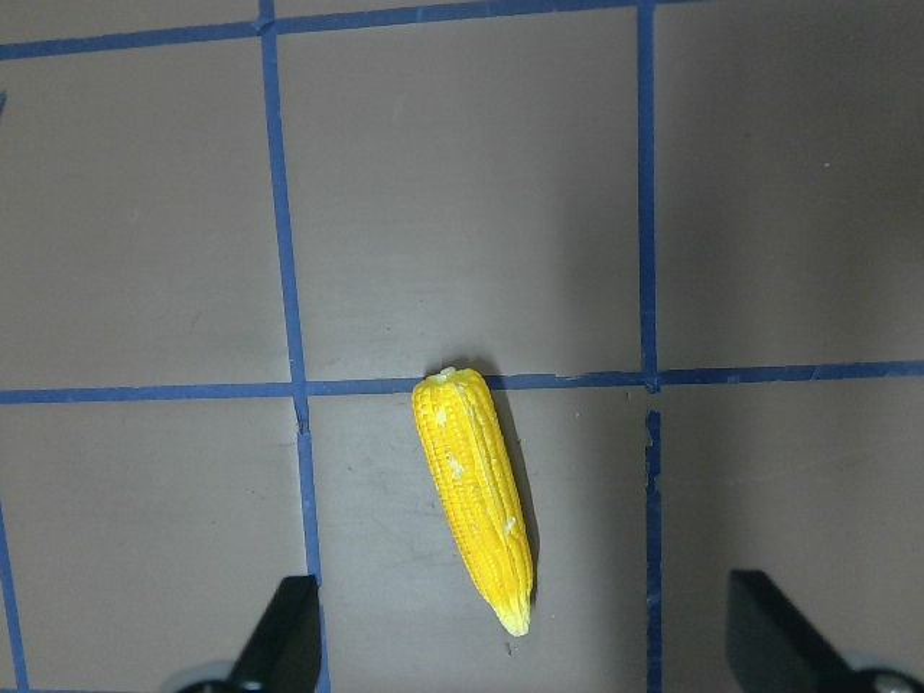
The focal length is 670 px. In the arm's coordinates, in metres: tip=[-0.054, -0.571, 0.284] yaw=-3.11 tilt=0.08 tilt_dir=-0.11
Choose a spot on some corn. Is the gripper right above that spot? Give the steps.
Corn: pixel (454, 407)
Spot straight below the gripper: (521, 391)
Gap right in the picture: about -0.039 m
Gap up in the picture: about -0.002 m
Picture right, in the arm's axes = (cos(yaw), sin(yaw)) = (cos(-3.11), sin(-3.11)) = (-1.000, -0.032)
Picture up, in the arm's axes = (-sin(yaw), cos(yaw)) = (0.032, -1.000)
Move = gap right * picture right + gap up * picture up = -0.039 * (-1.000, -0.032) + (-0.002) * (0.032, -1.000) = (0.039, 0.003) m
Goal = tip + move = (-0.054, -0.571) + (0.039, 0.003) = (-0.015, -0.568) m
Length of the move = sqrt(0.039^2 + 0.003^2) = 0.039 m
Lined up (within 0.02 m)? 0.039 >= 0.02, so no
